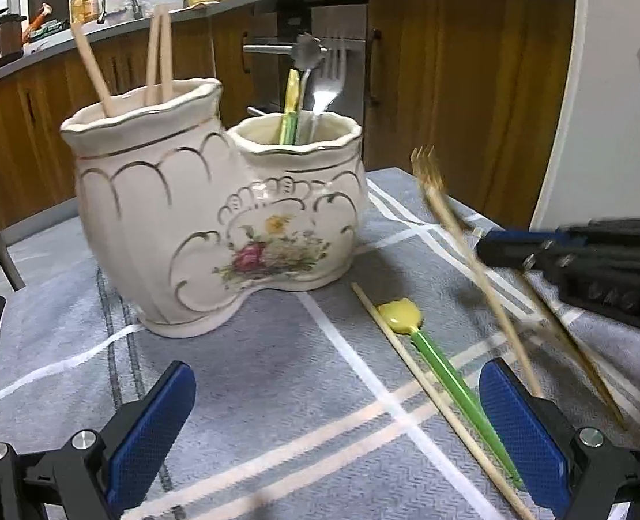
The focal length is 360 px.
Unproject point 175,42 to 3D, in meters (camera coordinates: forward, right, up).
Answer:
(1.208, -0.619, 0.918)

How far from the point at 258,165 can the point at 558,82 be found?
1.237ft

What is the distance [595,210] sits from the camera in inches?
9.95

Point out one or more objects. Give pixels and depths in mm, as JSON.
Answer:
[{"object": "grey striped cloth", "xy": [281, 495], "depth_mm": 127}, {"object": "cream twin-pot holder", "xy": [218, 230], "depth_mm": 164}, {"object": "chopstick", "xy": [443, 409], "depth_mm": 159}, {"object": "green-handled yellow spoon", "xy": [425, 345], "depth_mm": 191}, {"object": "silver fork", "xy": [324, 86], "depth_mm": 232}, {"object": "oven", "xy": [331, 30], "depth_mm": 638}]

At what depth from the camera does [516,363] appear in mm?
176

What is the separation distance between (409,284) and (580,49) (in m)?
0.26

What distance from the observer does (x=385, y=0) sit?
1.592 feet

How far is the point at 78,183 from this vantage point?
0.455 ft

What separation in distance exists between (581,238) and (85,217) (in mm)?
253

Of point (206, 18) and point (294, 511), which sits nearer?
point (294, 511)

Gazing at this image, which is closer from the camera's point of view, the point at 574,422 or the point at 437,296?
the point at 574,422

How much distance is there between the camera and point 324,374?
180 millimetres

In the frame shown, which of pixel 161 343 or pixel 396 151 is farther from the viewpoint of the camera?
pixel 396 151

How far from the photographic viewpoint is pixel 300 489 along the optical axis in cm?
13.0

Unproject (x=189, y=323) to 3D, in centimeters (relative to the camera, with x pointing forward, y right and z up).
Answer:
(19.2, -7.5, -3.6)

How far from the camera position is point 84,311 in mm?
210

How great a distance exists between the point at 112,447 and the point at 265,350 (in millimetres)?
130

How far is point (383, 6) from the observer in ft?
1.63
